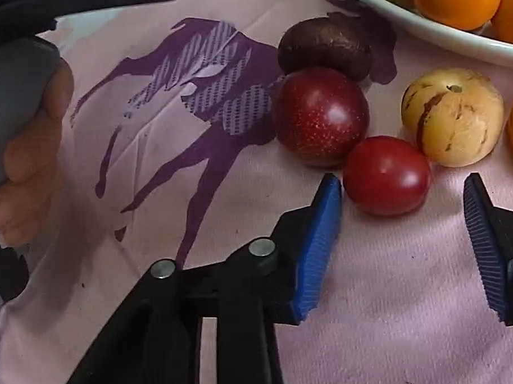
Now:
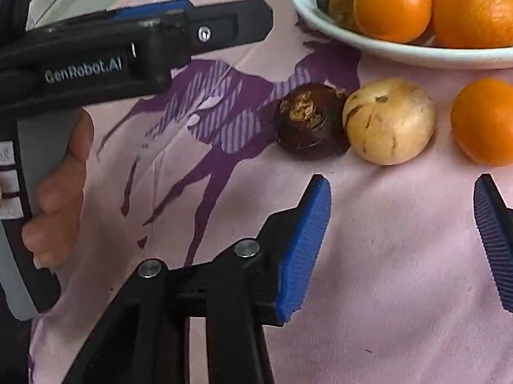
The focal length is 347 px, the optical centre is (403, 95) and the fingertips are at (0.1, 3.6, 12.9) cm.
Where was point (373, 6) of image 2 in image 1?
out of view
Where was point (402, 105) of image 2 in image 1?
[484, 99]
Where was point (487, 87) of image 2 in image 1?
out of view
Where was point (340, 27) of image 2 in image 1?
[386, 0]
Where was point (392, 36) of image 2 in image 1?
[454, 19]
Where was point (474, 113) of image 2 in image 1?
out of view
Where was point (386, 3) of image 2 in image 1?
out of view
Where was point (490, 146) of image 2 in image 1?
out of view
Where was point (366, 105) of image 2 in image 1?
[446, 93]
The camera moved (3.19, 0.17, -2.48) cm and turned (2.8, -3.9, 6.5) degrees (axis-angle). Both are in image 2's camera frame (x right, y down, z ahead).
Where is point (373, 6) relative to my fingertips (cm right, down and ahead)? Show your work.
Match in image 1: out of view, so can't triangulate
Depth ~ 15.1 cm
Right of the camera ~ -1.4 cm
Down from the camera ~ -4.0 cm
From the fingertips = (right, down, depth) - fingertips = (-1.4, -4.0, 15.1) - (0.1, 3.6, 12.9) = (-1.5, -7.6, 2.2) cm
Between the fingers? no
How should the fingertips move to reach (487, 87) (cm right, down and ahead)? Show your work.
Match in image 1: out of view, so can't triangulate
Depth ~ 14.4 cm
Right of the camera = (x - centre x) * depth / focal length = (487 - 403) * 14.4 / 347 = 3.5 cm
Down from the camera = (y - centre y) * depth / focal length = (87 - 95) * 14.4 / 347 = -0.3 cm
From the fingertips = (right, down, depth) - fingertips = (3.5, -0.3, 14.4) - (0.1, 3.6, 12.9) = (3.4, -3.9, 1.5) cm
Between the fingers? no
